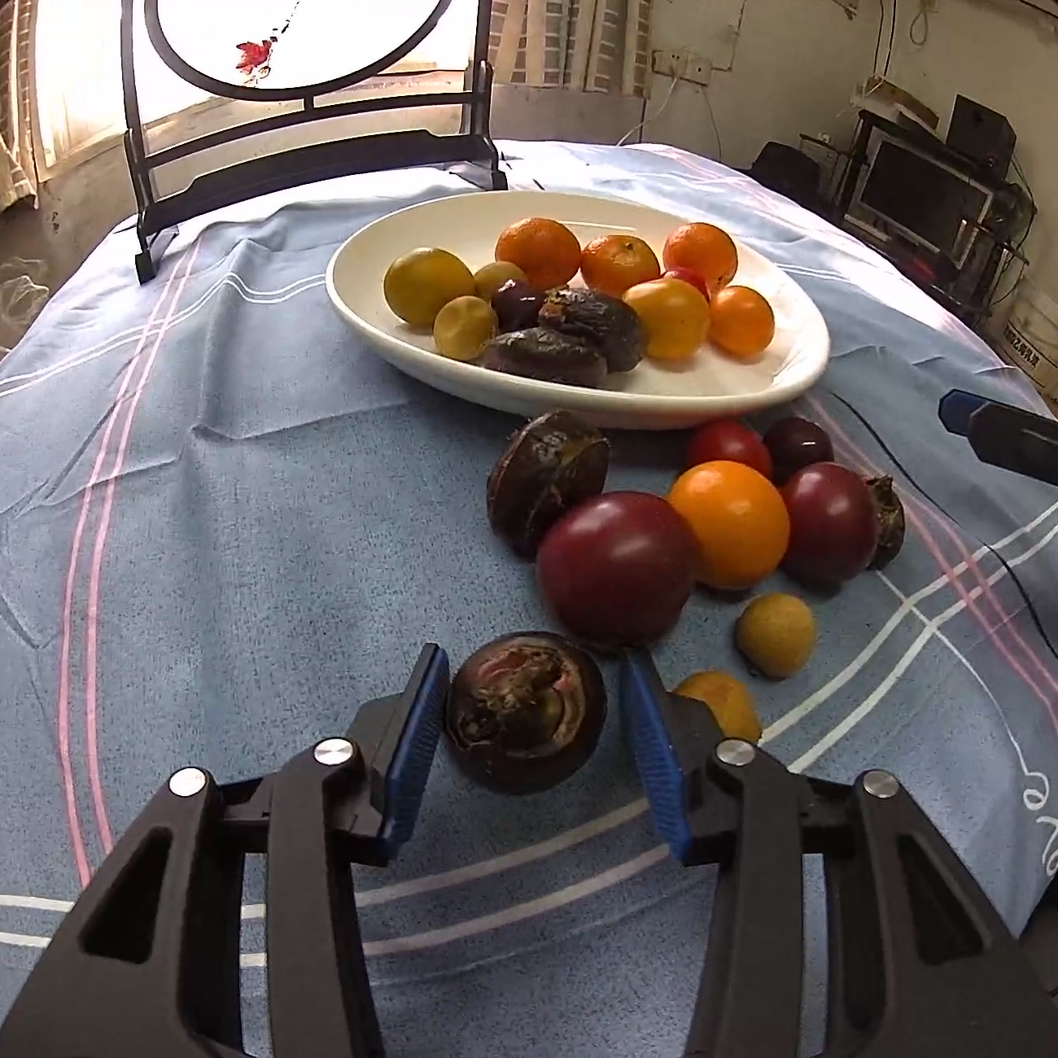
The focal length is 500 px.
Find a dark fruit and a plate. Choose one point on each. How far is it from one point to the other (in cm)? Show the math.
Dark fruit: pixel (527, 710), depth ≈ 10.1 cm
Plate: pixel (800, 383), depth ≈ 16.9 cm
Difference in the image plane ≈ 14.2 cm
Depth difference = 16.9 - 10.1 = 6.8 cm
Straight-line distance = √(difference in the image plane² + depth difference²) = √(14.2² + 6.8²) = 15.7 cm
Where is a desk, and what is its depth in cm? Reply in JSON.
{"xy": [214, 530], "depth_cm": 14.3}
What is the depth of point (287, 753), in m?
0.107
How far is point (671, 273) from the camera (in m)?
0.219
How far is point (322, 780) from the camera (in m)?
0.067
